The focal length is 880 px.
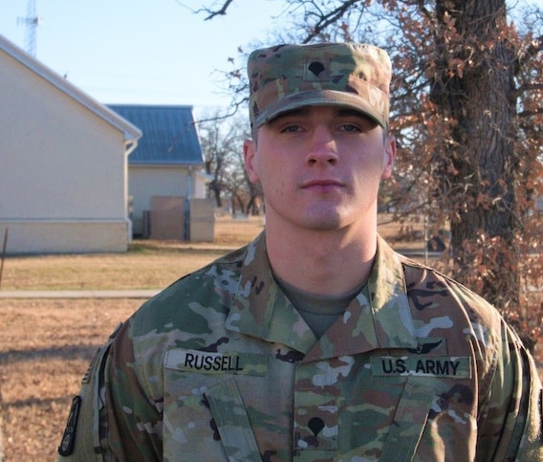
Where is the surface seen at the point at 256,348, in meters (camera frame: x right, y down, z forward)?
(-0.04, 0.28, 2.08)

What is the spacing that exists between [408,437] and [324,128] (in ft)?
2.42

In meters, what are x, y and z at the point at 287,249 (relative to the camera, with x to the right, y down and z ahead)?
(0.04, 0.04, 2.10)

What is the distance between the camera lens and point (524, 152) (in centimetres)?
604

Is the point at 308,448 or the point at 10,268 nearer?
the point at 308,448

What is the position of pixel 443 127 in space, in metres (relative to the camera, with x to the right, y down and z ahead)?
(1.11, -0.67, 5.70)

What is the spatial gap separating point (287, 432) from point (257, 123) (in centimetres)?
73

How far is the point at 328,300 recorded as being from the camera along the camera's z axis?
83.8 inches

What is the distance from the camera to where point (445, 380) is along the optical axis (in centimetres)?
204

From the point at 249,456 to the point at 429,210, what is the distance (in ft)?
13.3

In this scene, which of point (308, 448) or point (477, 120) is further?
point (477, 120)

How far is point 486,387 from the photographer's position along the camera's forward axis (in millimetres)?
2099

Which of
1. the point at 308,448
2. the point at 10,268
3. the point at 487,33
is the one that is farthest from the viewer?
the point at 10,268

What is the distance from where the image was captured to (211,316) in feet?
7.08

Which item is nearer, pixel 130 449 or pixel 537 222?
pixel 130 449

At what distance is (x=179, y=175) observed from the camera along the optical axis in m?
33.3

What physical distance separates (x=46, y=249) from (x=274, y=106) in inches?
951

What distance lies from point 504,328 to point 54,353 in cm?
875

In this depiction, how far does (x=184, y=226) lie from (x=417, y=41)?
2616 centimetres

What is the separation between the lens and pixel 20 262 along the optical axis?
879 inches

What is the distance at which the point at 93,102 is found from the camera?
24690 millimetres

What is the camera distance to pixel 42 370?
9.30 m

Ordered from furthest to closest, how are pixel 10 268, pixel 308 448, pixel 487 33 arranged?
1. pixel 10 268
2. pixel 487 33
3. pixel 308 448
